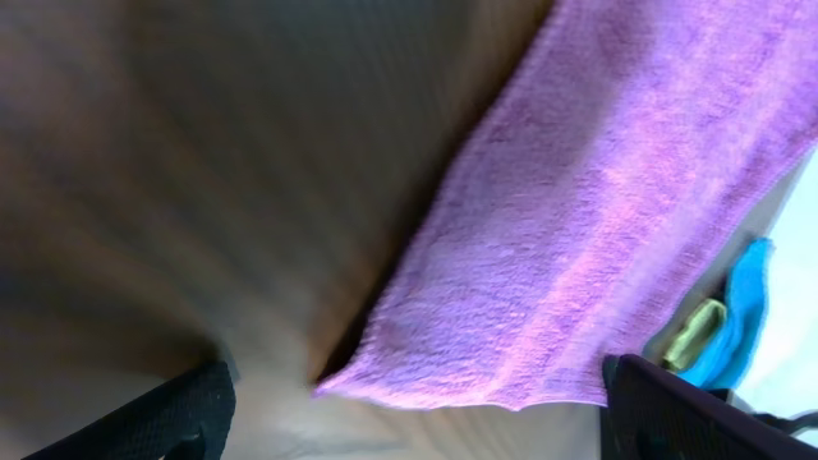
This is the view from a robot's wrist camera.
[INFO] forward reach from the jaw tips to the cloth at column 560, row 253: 63 mm
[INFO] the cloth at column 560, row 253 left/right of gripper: Right
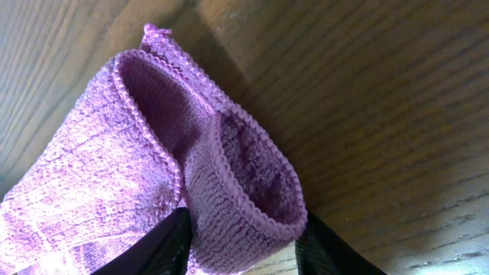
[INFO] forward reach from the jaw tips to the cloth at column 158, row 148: 15 mm
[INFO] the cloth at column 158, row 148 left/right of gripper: Left
